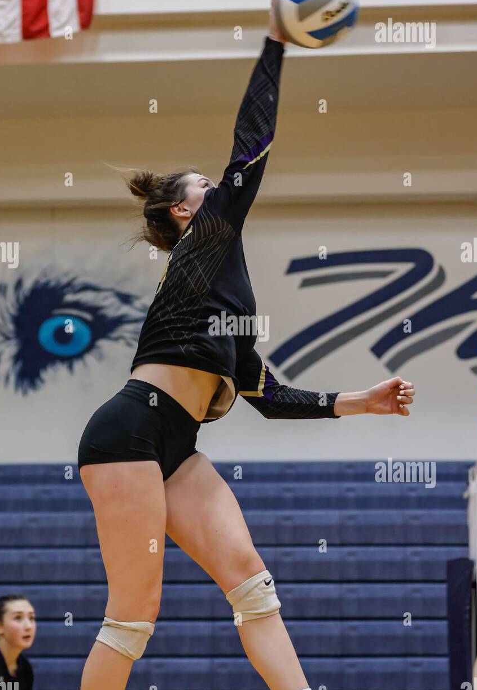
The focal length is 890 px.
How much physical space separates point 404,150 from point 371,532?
3.38m

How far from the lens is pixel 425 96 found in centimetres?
782

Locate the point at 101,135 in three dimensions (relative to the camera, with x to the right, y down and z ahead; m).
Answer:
(-1.26, -1.93, 8.24)

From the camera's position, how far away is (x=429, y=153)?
8.01m

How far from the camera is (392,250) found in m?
8.08

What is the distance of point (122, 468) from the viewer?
98.9 inches

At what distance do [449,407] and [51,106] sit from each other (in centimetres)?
446

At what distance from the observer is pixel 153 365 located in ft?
8.77

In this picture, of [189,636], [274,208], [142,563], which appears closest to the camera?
[142,563]

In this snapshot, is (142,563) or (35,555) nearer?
(142,563)

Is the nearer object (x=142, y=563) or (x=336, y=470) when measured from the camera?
(x=142, y=563)

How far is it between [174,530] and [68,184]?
19.6 feet

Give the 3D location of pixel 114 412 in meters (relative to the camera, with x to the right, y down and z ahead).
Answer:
(-0.36, 0.19, 2.58)

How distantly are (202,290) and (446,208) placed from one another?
5877mm

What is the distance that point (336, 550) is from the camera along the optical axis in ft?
23.4

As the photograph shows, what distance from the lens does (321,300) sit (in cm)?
805

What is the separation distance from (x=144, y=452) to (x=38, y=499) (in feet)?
16.8

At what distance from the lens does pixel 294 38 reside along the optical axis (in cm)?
279

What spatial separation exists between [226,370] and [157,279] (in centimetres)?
555

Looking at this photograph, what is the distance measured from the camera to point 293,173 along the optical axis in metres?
8.06

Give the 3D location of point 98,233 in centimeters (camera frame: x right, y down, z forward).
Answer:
(-129, -102, 822)

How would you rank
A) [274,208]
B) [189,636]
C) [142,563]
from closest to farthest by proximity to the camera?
[142,563] < [189,636] < [274,208]
